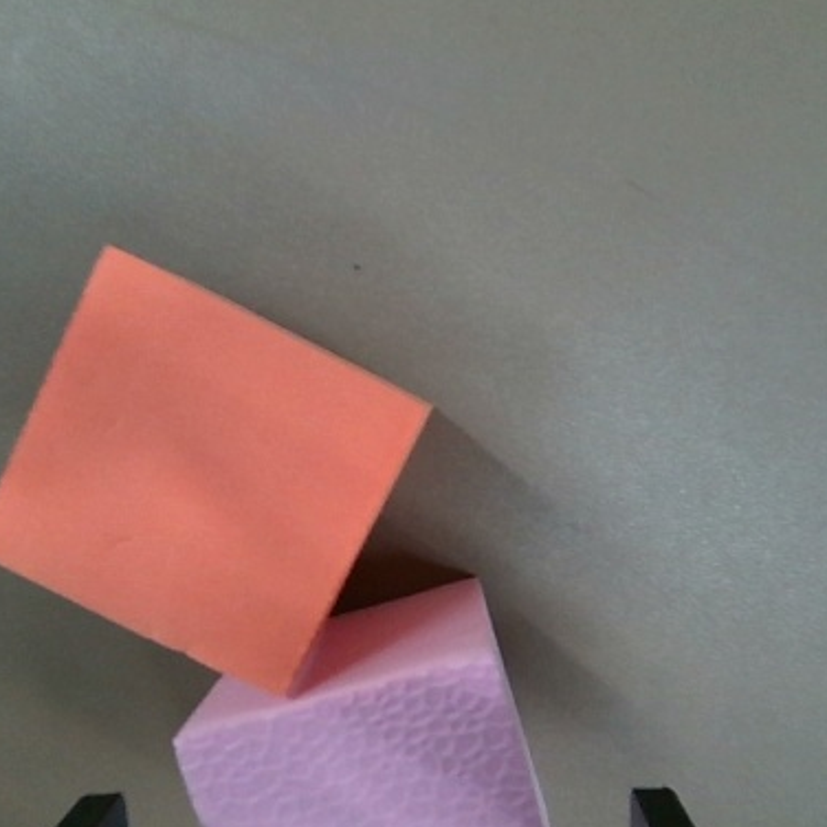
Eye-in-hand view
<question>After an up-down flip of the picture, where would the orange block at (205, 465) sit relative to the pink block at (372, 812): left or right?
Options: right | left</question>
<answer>left</answer>
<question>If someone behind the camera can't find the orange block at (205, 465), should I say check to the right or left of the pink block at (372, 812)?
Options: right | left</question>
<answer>left</answer>
